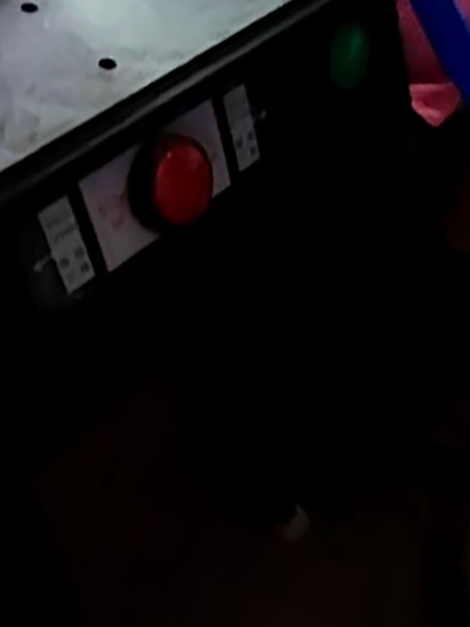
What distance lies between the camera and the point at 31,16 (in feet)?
1.293

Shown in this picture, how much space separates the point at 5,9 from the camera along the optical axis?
0.396 m

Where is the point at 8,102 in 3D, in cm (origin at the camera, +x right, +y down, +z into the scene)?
(-9.4, -8.7, 35.8)

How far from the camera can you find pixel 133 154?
15.19 inches

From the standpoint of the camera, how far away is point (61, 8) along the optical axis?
403 millimetres

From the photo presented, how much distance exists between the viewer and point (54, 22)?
1.294ft

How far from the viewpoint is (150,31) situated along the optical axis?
406mm

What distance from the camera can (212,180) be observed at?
16.50 inches

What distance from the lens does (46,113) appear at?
0.358m

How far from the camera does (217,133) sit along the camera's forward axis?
1.393 feet
